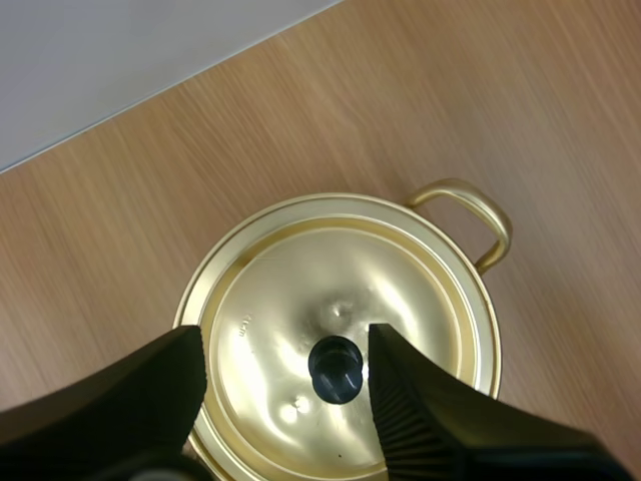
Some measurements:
Operator: Out of the surface at (424, 68) and the surface at (394, 459), which is closer in?
Robot: the surface at (394, 459)
Operator: closest to cam between the surface at (384, 399) and the surface at (155, 18)?
Robot: the surface at (384, 399)
Operator: Estimate, in the real 3D scene, the distance from the surface at (367, 301) to the surface at (155, 18). In millimetres, please.
Robot: approximately 240 millimetres
Operator: Distance, the surface at (394, 459) to the surface at (424, 68) (millimetres)?
Robot: approximately 257 millimetres
Operator: What is the depth value of the surface at (367, 301) (millimetres)?
Robot: approximately 206 millimetres
Operator: How far off is the surface at (616, 18) from whoever took this picture (millimetres)?
Robot: approximately 276 millimetres
Operator: what is distance of the surface at (613, 50) to the camera
In millimetres, please.
Robot: approximately 276 millimetres
